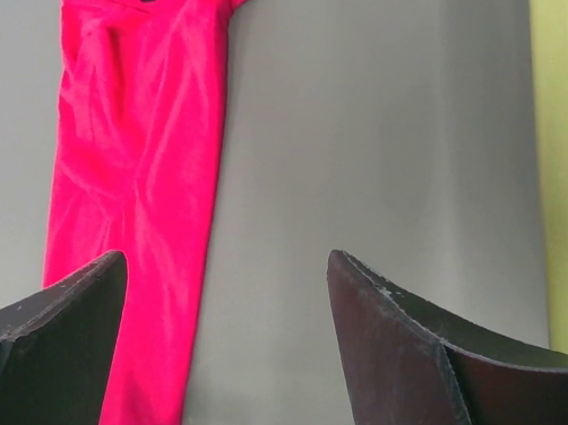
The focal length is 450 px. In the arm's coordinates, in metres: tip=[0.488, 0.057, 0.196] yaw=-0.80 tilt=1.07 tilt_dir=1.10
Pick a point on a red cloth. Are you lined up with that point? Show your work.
Red cloth: pixel (143, 34)
Where the gripper would land if lowered straight down: (360, 252)
Gap right in the picture ~ -0.187 m
Gap up in the picture ~ 0.193 m
Picture right, in the arm's axes = (cos(yaw), sin(yaw)) = (cos(-0.80), sin(-0.80)) = (0.697, -0.717)
Picture up, in the arm's axes = (-sin(yaw), cos(yaw)) = (0.717, 0.697)
Move = gap right * picture right + gap up * picture up = -0.187 * (0.697, -0.717) + 0.193 * (0.717, 0.697) = (0.008, 0.269) m
New position = tip + move = (0.488, 0.057) + (0.008, 0.269) = (0.496, 0.326) m
Distance to move = sqrt(0.008**2 + 0.269**2) = 0.269 m
Lined up (within 0.02 m)? 0.269 >= 0.02, so no
